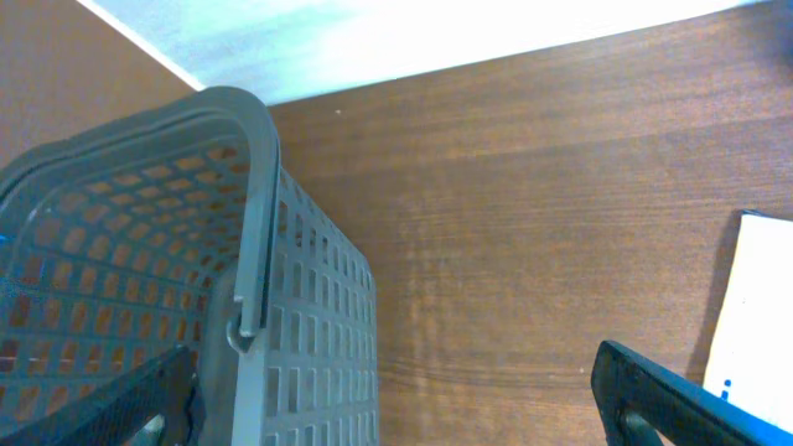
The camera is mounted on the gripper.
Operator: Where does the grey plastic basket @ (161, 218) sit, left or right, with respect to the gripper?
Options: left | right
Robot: left
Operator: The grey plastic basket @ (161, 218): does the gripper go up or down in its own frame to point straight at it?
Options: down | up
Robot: down
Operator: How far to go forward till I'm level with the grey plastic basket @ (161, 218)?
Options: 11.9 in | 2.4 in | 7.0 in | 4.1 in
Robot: 11.9 in
